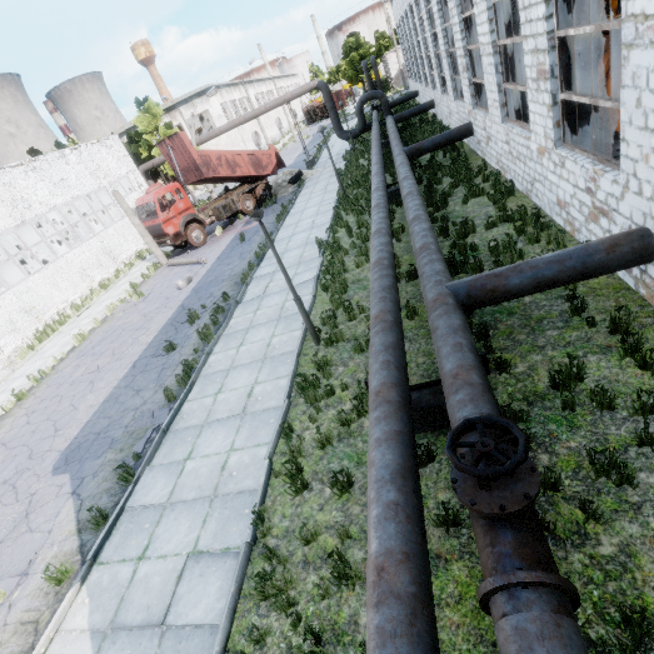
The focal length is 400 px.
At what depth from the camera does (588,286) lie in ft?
25.3

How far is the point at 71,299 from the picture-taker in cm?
2391

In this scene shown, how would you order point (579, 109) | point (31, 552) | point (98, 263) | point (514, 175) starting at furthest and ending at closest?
1. point (98, 263)
2. point (514, 175)
3. point (579, 109)
4. point (31, 552)

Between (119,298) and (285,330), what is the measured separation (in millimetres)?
14261

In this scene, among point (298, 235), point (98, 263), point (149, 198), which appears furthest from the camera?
point (98, 263)

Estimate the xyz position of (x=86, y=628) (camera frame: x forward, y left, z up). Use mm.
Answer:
(5405, 3478, -4362)

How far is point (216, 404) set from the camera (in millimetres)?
9091

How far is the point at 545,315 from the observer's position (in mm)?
7463

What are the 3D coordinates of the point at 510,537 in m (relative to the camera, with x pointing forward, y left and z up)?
(3.25, -1.52, -1.75)

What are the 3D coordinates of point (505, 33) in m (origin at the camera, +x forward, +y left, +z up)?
(12.42, -5.18, 8.50)

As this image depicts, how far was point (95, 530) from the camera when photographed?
7044 millimetres

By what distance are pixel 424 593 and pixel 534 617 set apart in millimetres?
843

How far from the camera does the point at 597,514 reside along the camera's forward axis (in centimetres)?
419

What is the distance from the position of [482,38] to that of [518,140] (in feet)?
12.3

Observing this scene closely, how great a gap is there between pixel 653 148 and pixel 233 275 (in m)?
14.1

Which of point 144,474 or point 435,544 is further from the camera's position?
point 144,474

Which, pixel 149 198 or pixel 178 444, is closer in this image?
pixel 178 444

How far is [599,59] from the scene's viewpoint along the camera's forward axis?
13.0 meters

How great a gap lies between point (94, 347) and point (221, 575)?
1387 centimetres

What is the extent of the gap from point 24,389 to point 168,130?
31500mm

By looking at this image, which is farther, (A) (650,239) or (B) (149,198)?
(B) (149,198)

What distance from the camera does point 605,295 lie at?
732 cm

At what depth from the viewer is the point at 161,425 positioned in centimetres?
922
